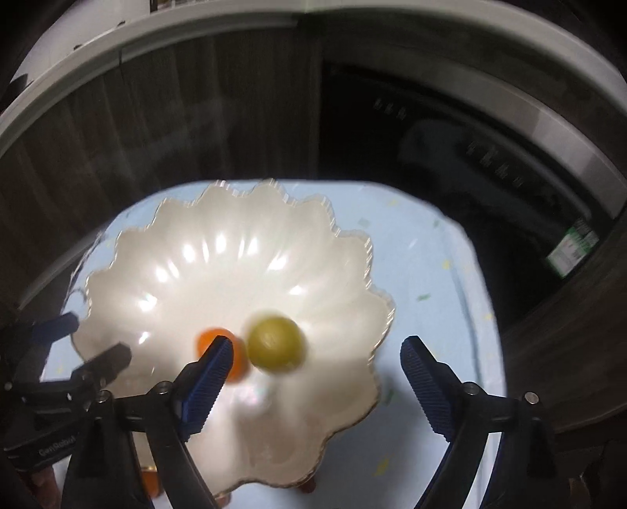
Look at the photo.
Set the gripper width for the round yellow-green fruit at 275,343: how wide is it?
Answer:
0.046 metres
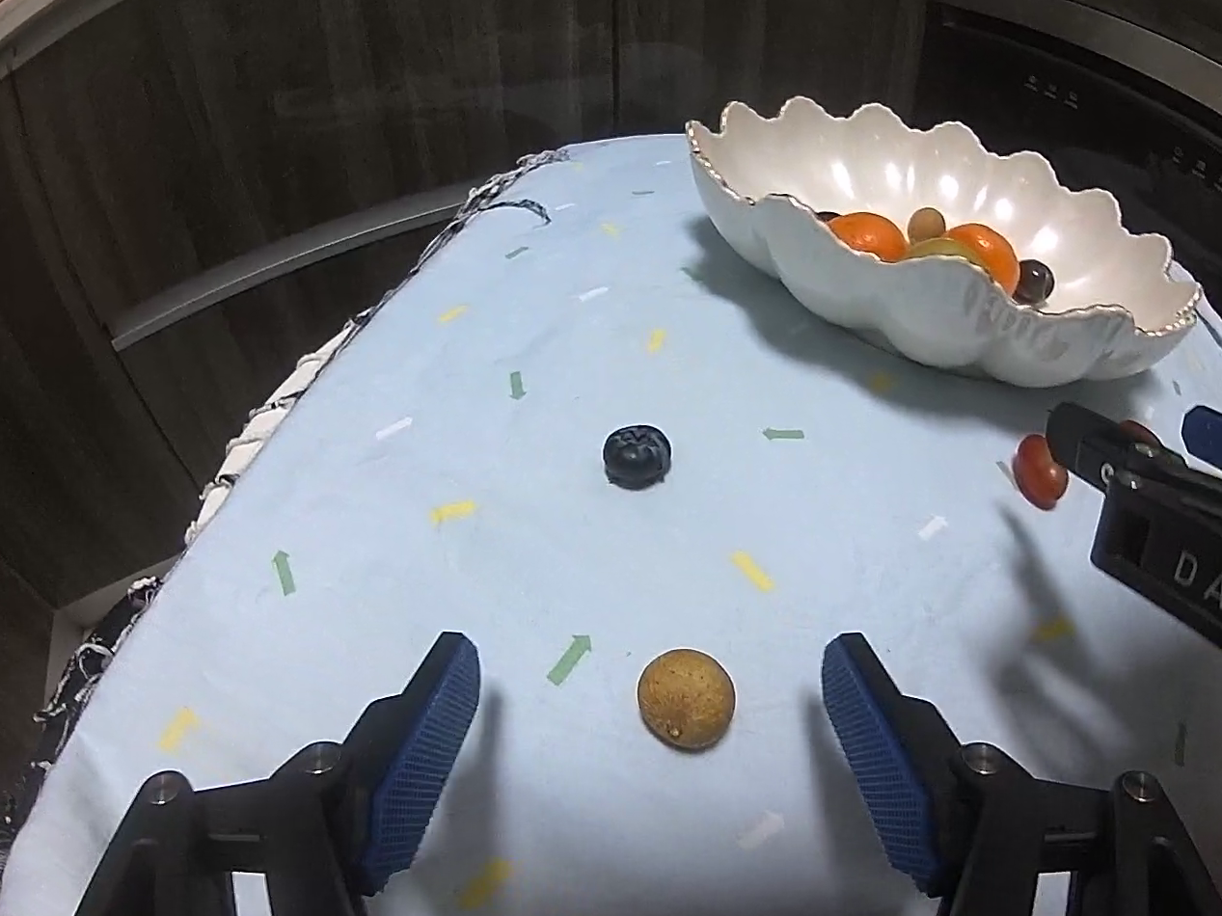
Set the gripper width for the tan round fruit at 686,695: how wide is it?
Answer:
0.022 metres
